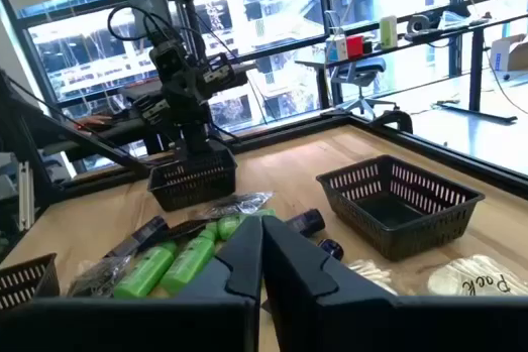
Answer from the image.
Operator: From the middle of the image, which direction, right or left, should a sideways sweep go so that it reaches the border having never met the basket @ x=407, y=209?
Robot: Left
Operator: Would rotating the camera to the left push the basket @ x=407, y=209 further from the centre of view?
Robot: Yes
